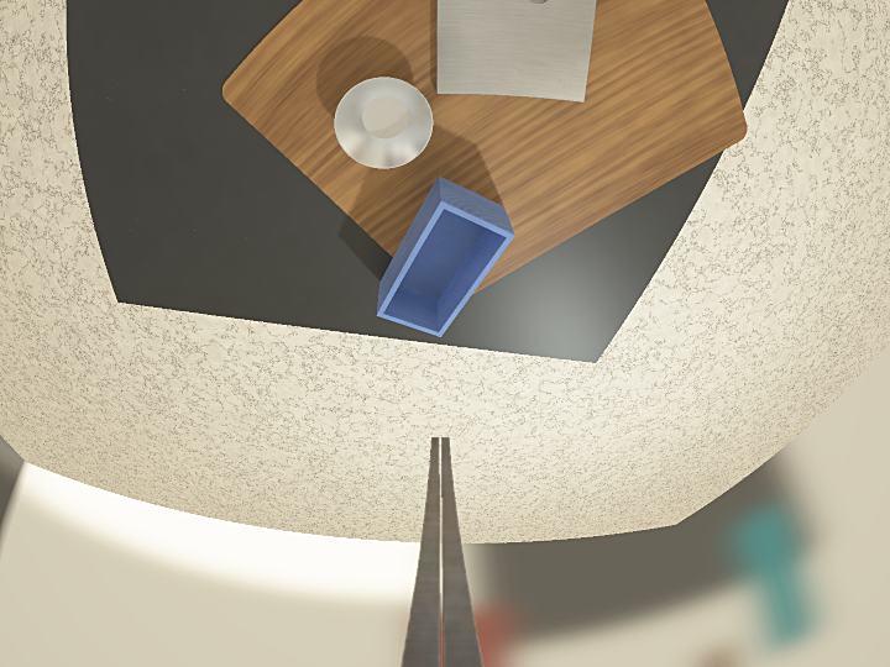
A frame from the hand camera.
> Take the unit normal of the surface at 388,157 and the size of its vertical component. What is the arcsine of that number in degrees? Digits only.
41
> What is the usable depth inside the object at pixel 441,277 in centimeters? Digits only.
5.1
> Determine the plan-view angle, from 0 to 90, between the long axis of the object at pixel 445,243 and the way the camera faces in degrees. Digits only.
31
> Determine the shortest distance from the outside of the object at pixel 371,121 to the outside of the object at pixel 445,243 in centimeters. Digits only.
3.7
